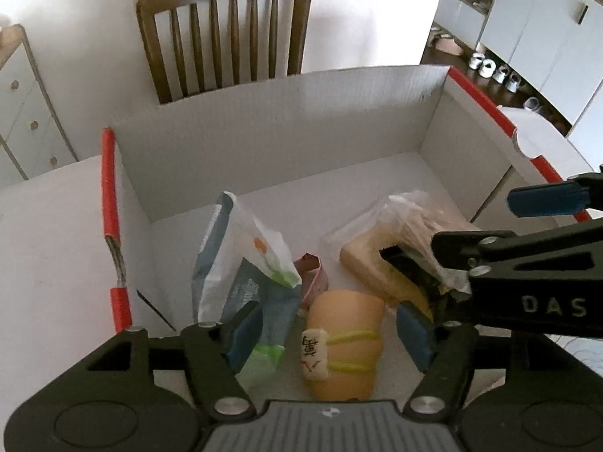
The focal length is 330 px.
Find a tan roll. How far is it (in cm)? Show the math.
Location: (347, 346)
Endpoints: (301, 343), (382, 348)
Size in pixels = √((382 - 301)² + (348 - 343)²) = 81 px
True size ≈ 4.5 cm
Depth = focal length · true size / size in pixels = 330 · 4.5 / 81 = 18.3 cm
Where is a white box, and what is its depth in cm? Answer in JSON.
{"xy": [289, 119], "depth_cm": 23.6}
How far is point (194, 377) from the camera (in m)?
0.07
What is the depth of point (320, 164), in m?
0.29
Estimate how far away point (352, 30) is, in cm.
93.9
